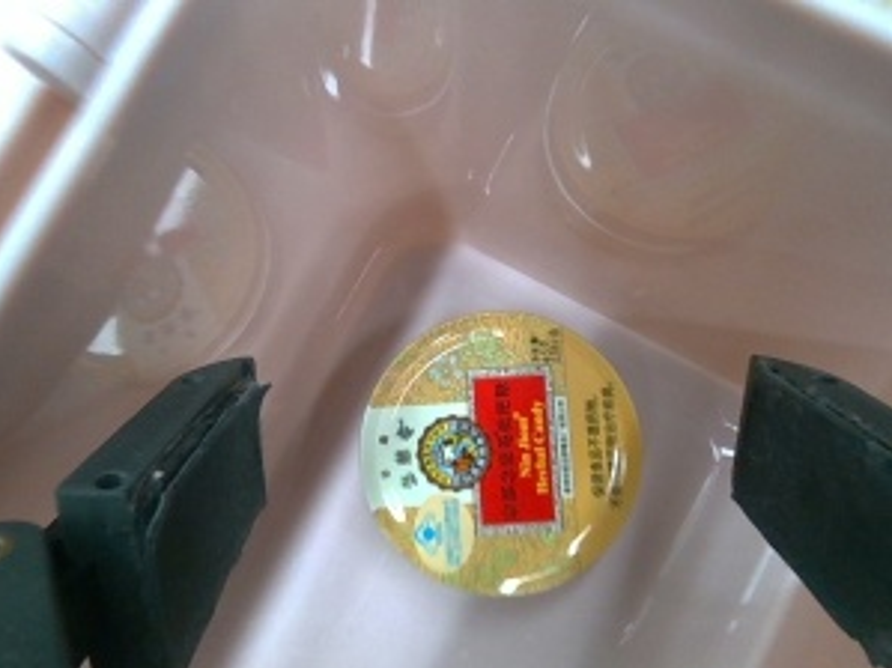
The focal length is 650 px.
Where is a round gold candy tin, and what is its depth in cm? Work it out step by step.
Position in the image: (502, 451)
Endpoints: (402, 354), (601, 553)
Span in the image = sqrt((601 - 402)^2 + (553 - 354)^2) = 281 px
Physical span ≈ 7.0 cm
Distance = focal length * physical span / span in the image = 650 * 7.0 / 281 = 16.2 cm
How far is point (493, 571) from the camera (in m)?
0.16
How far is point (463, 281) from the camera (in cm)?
19.0
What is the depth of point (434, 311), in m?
0.19
